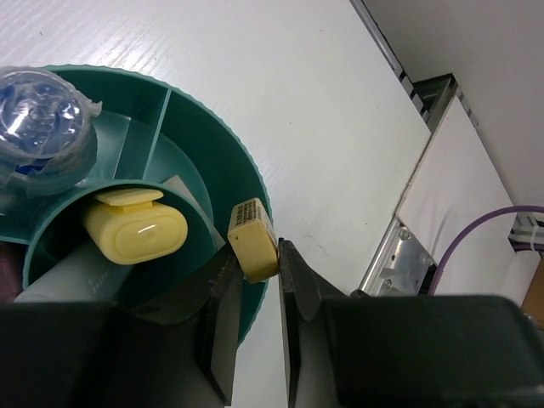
(1) Tell me how far it is between the yellow marker at column 136, row 234 and the pale tube at column 59, row 280. I need it in m. Answer in JSON.
Solution: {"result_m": 0.029}
(2) Quick one: depth of the pale tube at column 59, row 280 (m)? Answer in JSON.
Solution: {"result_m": 0.093}
(3) From this vantage point, how far off is the spot at pixel column 154, row 390 (m)? Answer in JSON.
Solution: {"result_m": 0.054}
(4) Give the depth of the yellow marker at column 136, row 234 relative to the camera. I need it in m. Answer in JSON.
Solution: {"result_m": 0.086}
(5) Of the spot at pixel column 528, row 48 and the spot at pixel column 31, row 299, which has the smaller depth? Answer in JSON.
Solution: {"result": "spot at pixel column 31, row 299"}
(6) So how far away from us is the spot at pixel column 262, row 198 in this picture (m)? Answer in JSON.
Solution: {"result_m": 0.174}
